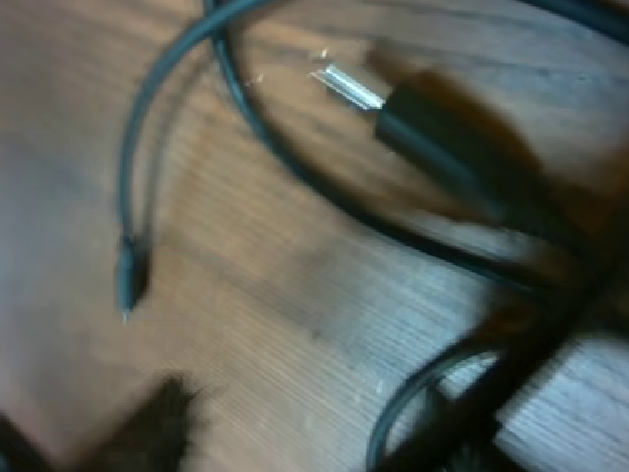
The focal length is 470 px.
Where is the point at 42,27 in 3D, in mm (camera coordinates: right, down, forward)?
(-94, -72, 157)

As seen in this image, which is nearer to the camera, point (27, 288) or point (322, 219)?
point (322, 219)

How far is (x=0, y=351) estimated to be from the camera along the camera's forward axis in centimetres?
32.9

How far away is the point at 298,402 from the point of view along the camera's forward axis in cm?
15.8

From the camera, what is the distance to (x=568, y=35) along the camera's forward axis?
7.7 centimetres

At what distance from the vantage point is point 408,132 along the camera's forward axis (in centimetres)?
8.6

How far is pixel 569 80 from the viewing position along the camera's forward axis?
8.0 centimetres

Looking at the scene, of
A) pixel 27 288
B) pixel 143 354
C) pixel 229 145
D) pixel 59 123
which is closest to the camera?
pixel 229 145

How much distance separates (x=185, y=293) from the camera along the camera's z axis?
0.559ft

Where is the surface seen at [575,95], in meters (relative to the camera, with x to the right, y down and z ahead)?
(0.045, -0.025, 0.080)

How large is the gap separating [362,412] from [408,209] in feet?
0.229

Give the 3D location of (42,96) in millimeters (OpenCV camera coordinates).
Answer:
(-103, -53, 173)

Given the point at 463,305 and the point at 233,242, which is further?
the point at 233,242

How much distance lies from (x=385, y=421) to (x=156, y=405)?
80 mm

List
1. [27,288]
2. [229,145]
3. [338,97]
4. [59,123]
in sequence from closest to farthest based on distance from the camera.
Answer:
[338,97], [229,145], [59,123], [27,288]

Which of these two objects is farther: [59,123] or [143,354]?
[143,354]

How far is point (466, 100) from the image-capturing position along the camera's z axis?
0.296ft

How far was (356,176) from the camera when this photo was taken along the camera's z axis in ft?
0.363

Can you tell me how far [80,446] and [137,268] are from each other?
20.6 cm

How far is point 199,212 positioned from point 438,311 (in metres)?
0.080

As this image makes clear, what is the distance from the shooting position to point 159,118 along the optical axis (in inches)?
5.56

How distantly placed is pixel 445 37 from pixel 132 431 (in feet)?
0.286

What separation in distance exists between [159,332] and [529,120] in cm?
16.0
